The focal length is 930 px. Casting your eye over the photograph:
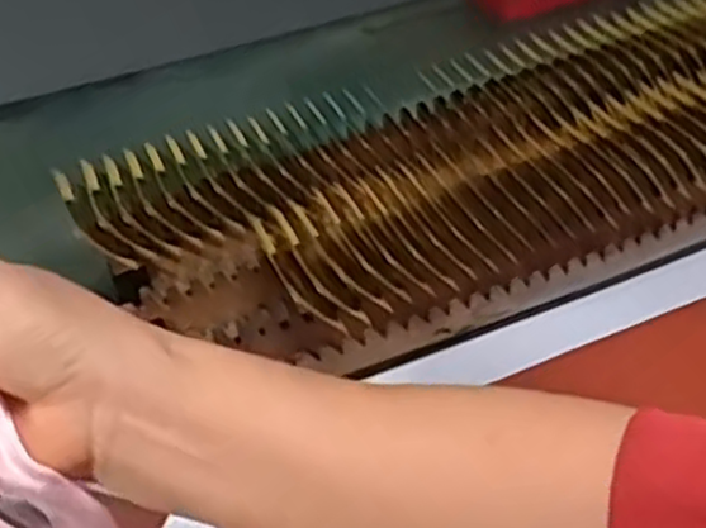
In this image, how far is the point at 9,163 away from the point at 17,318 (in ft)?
1.901

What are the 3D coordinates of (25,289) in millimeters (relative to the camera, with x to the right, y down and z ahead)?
(-100, 8, 295)

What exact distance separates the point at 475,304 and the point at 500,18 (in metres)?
0.492

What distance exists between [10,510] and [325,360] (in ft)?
0.846

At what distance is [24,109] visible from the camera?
2.921 feet

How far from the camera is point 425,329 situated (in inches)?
22.15

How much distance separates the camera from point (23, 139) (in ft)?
2.806

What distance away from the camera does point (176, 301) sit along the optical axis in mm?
557

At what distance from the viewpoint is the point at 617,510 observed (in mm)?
270

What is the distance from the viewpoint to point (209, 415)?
11.59 inches

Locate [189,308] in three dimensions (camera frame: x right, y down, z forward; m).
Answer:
(-0.096, 0.026, 0.560)

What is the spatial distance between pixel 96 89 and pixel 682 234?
566 millimetres

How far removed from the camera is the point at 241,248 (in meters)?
0.607

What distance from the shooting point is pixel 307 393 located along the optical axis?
0.296 m

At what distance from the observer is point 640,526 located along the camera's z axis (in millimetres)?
266

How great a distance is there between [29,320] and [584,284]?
15.49 inches

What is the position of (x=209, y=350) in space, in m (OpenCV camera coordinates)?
(-0.046, 0.028, 0.307)
